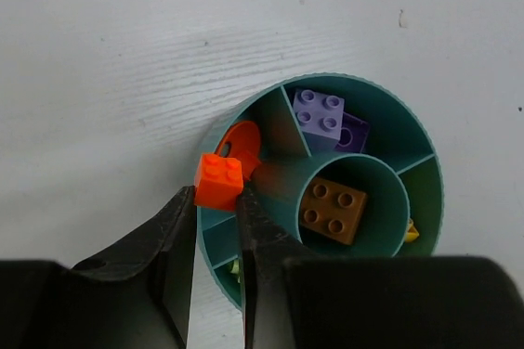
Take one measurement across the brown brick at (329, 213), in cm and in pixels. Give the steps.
Actual span ≈ 3.1 cm
Endpoints: (322, 235), (340, 184)
Apparent span = √((340 − 322)² + (235 − 184)²) = 54 px
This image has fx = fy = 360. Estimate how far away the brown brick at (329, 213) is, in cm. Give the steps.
Distance = focal length × actual span / apparent span = 360 × 3.1 / 54 = 20.7 cm
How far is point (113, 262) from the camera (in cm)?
7.5
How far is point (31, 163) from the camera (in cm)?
25.4
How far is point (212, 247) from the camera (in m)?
0.206
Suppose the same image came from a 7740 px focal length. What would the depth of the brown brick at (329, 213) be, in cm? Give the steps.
Distance = focal length × actual span / apparent span = 7740 × 3.1 / 54 = 444.3 cm
